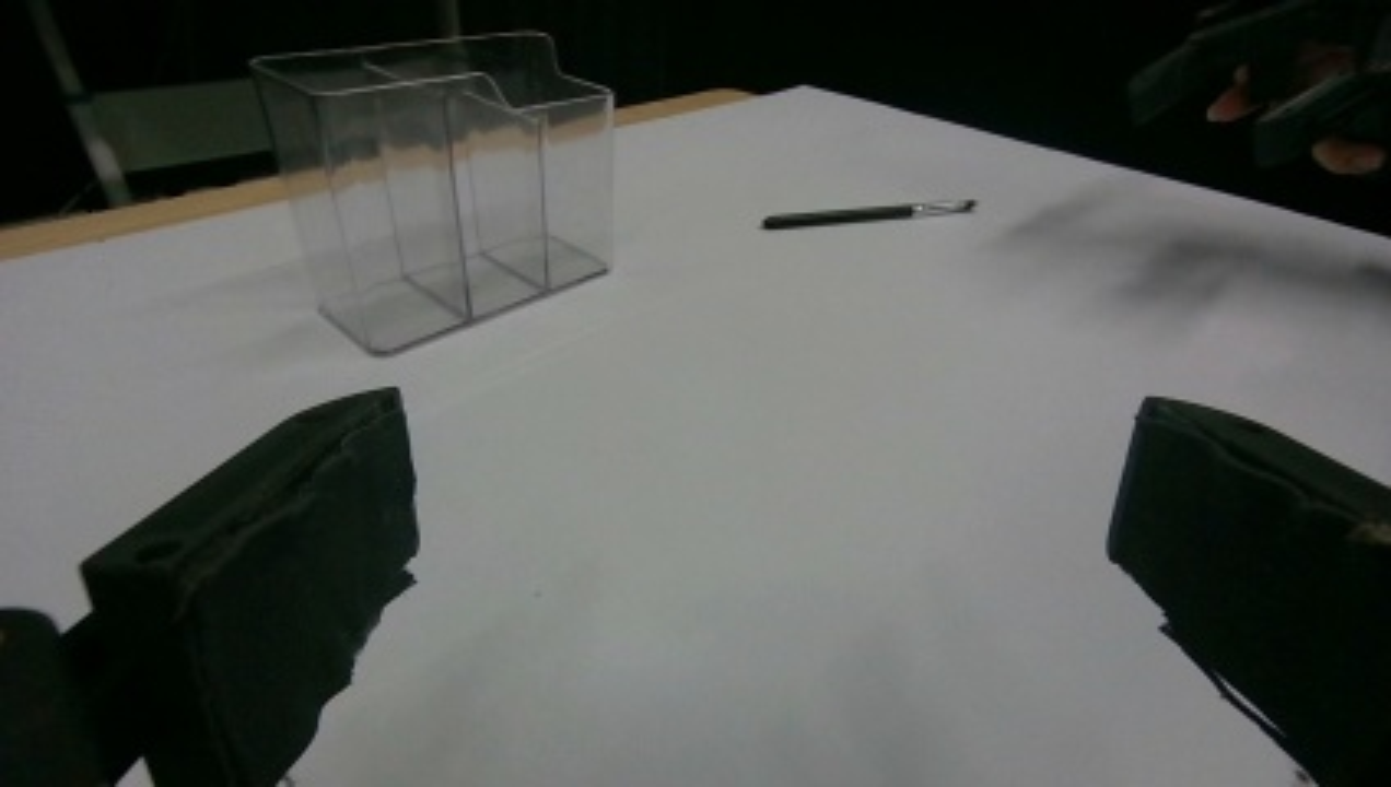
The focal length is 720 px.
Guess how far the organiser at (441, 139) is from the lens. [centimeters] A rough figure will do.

26

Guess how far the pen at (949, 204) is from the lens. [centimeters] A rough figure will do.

47

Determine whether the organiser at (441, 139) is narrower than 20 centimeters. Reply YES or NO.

YES

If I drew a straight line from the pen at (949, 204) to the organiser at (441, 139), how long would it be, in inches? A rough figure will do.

13

